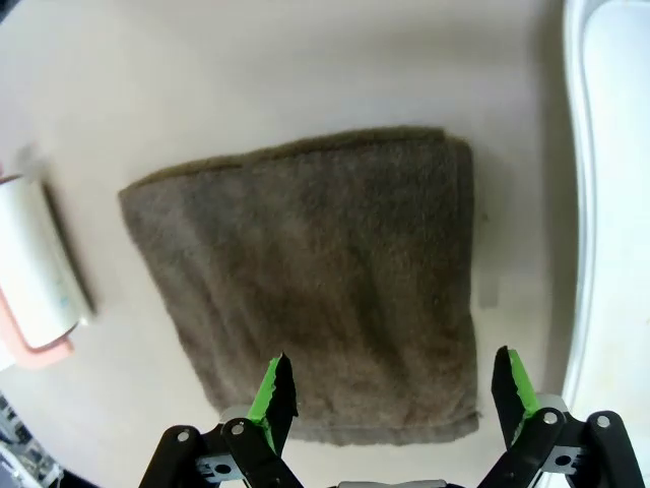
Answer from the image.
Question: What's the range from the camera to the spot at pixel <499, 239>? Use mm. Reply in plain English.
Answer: Looks like 139 millimetres.

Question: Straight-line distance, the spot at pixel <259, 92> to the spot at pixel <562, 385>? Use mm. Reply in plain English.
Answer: 203 millimetres

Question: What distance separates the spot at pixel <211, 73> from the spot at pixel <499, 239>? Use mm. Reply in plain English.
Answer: Approximately 140 millimetres.

